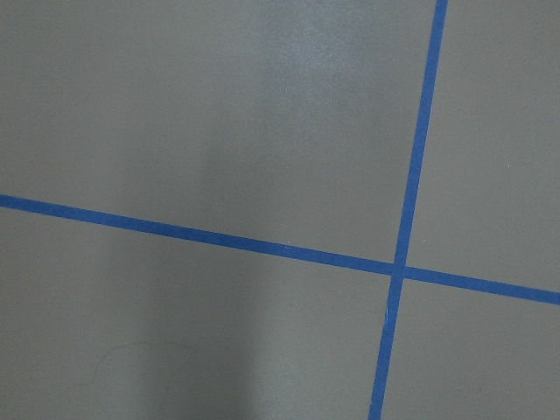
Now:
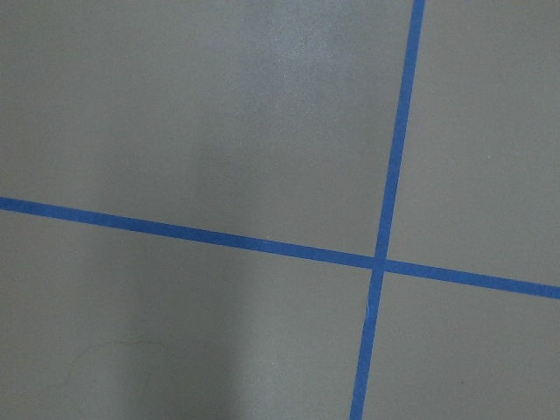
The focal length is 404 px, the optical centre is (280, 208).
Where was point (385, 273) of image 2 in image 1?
[404, 280]
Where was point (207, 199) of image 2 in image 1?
[230, 205]
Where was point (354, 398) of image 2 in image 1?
[372, 403]
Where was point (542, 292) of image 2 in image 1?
out of view
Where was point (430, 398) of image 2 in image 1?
[448, 404]
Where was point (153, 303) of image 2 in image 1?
[177, 305]
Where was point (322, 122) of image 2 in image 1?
[343, 131]
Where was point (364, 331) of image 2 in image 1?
[383, 336]
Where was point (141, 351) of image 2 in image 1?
[164, 352]
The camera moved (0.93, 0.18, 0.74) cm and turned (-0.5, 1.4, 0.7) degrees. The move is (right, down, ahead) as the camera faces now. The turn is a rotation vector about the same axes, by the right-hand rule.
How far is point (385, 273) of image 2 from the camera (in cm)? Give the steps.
Match in image 1: (404, 280)
Lens distortion: small
Without the rotation = (404, 280) rotated by (0.5, -1.4, -0.7) degrees = (394, 274)
Shift in x = 394 - 385 = 9 px, too small to triangulate
Estimated depth ≈ 33.4 cm
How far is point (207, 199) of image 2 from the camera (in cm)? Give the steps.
Match in image 1: (230, 205)
Lens distortion: small
Without the rotation = (230, 205) rotated by (0.5, -1.4, -0.7) degrees = (220, 202)
Shift in x = 220 - 207 = 13 px
Pixels from centre = 220 - 280 = -60 px
Depth = (focal length * move right - pixels from centre * move ahead) / shift = (404 * 0.93 - (-60) * 0.74) / 13 = (375.72 - (-44.4)) / 13 = 420.12 / 13 = 32.3 cm
